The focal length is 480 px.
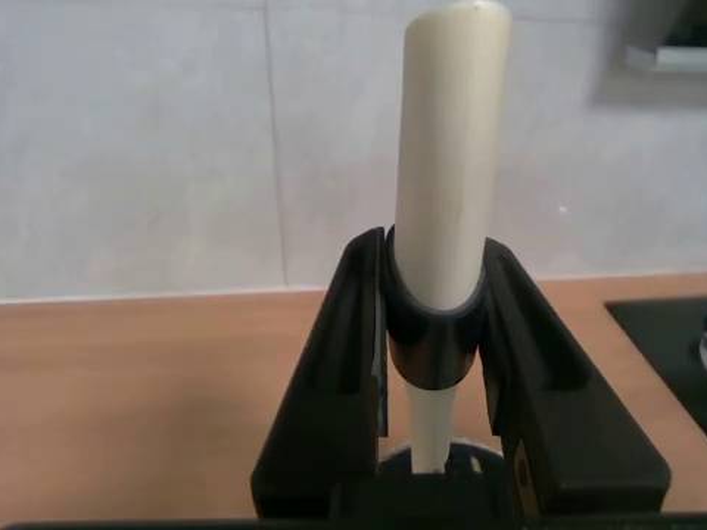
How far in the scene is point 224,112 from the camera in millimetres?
642

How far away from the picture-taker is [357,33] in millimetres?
588

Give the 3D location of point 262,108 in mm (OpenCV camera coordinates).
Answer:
(-118, -206, 644)

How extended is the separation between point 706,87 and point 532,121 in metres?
0.295

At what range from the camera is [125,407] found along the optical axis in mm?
567

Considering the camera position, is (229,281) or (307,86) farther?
(229,281)

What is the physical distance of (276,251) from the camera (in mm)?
779

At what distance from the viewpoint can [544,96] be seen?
592mm

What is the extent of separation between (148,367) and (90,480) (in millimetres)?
154

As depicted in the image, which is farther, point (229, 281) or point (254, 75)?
point (229, 281)

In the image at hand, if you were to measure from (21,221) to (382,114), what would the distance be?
0.522 m

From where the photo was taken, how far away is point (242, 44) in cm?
59.8

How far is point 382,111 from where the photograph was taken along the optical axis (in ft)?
2.115

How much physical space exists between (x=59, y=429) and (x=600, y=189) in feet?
2.490

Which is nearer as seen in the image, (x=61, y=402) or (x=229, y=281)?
(x=61, y=402)

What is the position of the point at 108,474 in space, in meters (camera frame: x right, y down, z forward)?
(-0.247, 0.213, 0.499)

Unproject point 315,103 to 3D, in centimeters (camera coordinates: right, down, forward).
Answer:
(-4.9, -21.5, 64.7)

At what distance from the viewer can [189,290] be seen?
776 millimetres

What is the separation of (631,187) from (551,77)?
22.5 cm

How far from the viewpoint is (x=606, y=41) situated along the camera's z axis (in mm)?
584

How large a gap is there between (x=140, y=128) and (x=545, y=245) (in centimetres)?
62.2
